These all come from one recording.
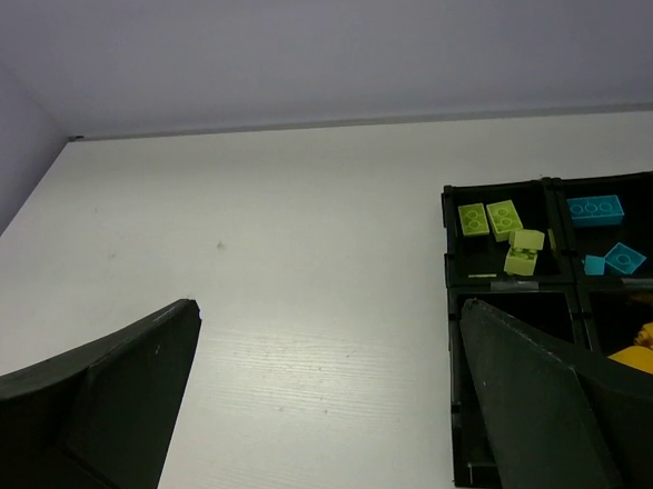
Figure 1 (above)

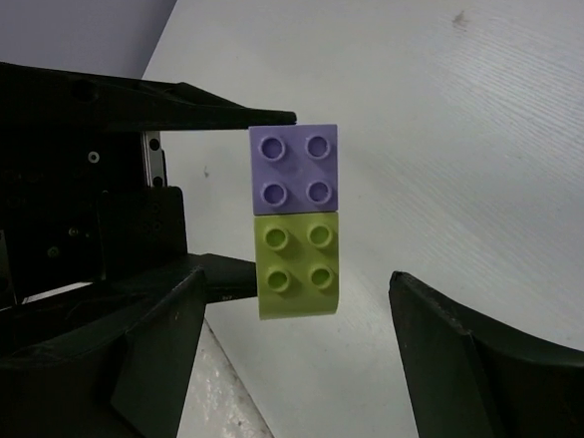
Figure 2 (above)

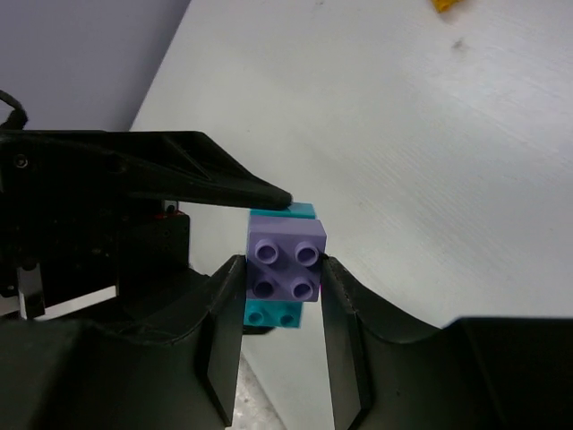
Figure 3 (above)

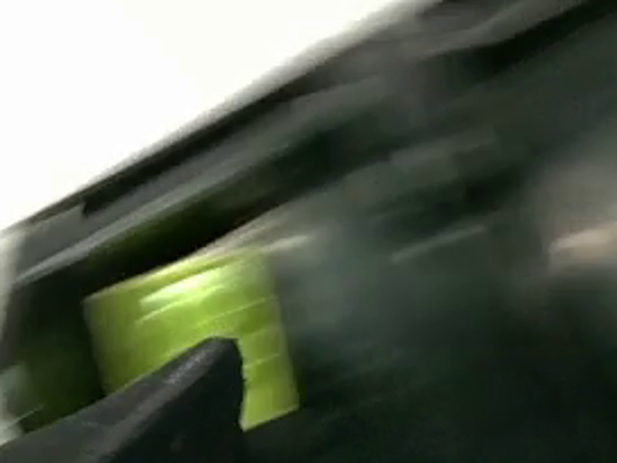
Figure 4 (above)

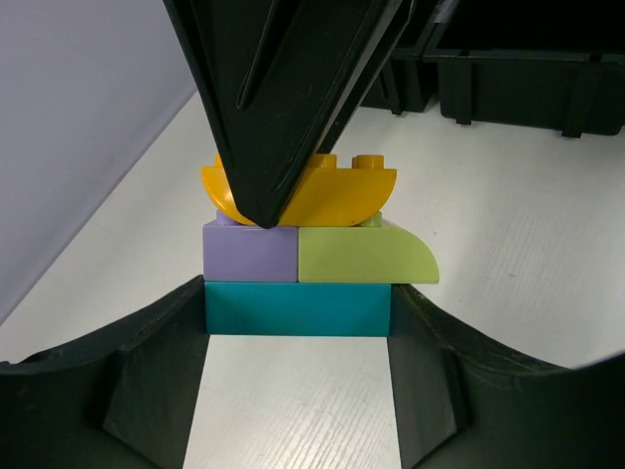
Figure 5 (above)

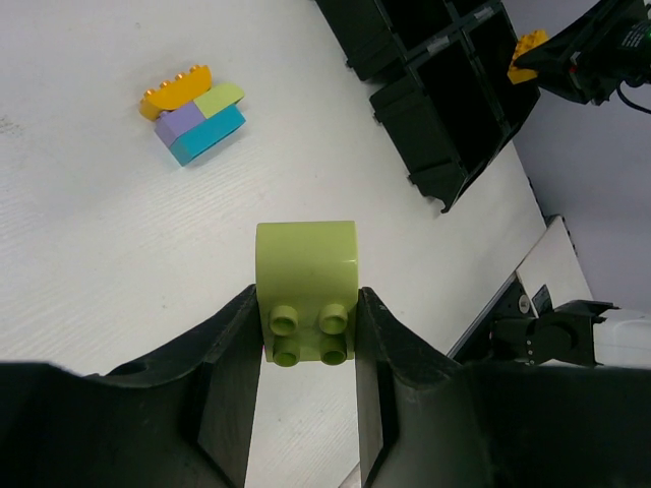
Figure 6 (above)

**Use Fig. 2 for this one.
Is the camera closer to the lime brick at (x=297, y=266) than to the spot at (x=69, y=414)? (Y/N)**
N.

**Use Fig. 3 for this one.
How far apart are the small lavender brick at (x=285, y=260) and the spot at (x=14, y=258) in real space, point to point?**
12.2 centimetres.

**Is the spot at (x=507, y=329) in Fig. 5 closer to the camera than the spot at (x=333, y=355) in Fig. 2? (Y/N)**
Y.

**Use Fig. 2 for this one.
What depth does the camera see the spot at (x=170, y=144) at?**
61.9 centimetres.

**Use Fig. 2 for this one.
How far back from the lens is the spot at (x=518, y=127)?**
30.4 centimetres.

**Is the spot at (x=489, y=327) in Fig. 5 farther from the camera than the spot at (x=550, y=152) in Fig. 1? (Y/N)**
N.

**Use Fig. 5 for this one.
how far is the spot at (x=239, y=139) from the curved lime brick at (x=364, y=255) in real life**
5.3 centimetres.

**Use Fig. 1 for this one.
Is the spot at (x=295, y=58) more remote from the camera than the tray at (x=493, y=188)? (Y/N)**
Y.

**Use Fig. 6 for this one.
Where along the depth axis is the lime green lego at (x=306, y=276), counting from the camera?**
12.0 centimetres.

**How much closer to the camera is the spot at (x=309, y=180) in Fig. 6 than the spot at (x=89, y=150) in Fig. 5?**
8.8 centimetres.

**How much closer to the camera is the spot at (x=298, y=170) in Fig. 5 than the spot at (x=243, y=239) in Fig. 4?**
15.2 centimetres.

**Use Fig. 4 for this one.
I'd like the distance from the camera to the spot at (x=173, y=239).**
24.9 centimetres.

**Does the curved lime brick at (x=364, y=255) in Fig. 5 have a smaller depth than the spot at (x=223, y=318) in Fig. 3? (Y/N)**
N.

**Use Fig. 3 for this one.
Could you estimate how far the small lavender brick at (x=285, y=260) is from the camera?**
14.3 centimetres.

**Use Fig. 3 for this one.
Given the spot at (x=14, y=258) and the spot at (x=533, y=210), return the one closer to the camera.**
The spot at (x=14, y=258).

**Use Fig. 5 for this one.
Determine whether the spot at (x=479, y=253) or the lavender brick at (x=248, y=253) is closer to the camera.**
The lavender brick at (x=248, y=253).

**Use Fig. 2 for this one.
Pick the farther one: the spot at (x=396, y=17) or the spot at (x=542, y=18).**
The spot at (x=396, y=17).

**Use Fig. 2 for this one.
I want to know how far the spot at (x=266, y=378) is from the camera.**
43.9 centimetres.

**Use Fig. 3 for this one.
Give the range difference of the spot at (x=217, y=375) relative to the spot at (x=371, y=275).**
-28.5 centimetres.

